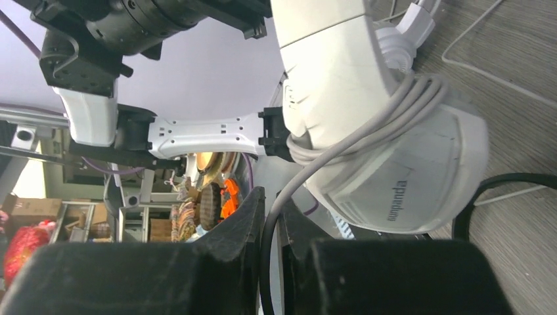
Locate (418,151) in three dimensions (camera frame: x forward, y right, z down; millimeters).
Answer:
(116, 59, -4)

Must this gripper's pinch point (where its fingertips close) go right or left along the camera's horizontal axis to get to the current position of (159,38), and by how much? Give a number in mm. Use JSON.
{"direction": "left", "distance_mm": 91}

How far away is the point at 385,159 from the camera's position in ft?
0.389

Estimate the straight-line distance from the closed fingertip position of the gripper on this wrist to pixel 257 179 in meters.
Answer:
0.702

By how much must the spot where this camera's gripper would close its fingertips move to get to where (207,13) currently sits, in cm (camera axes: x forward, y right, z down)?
(4.3, -4.3, -11.9)

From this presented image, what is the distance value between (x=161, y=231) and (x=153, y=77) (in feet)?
10.932

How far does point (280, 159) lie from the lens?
0.737 meters

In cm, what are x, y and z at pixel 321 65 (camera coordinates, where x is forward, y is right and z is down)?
(11.2, 1.8, -3.8)

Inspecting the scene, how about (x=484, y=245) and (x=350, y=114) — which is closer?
(x=350, y=114)

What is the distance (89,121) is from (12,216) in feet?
12.916

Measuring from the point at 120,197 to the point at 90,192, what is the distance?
147.28 inches

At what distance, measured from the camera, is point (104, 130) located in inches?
15.65

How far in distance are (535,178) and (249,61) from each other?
62.3 centimetres

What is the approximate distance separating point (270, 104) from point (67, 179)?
157.92 inches

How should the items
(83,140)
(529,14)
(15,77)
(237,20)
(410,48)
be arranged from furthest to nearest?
1. (15,77)
2. (83,140)
3. (410,48)
4. (529,14)
5. (237,20)

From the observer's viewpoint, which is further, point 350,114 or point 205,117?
point 205,117

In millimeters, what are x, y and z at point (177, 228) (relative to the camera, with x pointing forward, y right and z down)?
(3476, -1193, 830)

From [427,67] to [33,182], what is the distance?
4595 mm

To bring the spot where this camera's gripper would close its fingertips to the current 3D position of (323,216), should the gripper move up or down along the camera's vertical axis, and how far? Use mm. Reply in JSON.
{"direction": "down", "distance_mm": 88}

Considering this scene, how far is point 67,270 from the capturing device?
32mm

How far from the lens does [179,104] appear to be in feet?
2.441

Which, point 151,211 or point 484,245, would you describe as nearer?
point 484,245

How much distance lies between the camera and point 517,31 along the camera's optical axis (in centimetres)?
29.5

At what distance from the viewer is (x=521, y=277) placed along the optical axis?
10.58 inches

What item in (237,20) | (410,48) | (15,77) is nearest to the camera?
(237,20)

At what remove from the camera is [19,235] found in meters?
3.045

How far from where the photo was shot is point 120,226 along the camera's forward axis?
68.4 cm
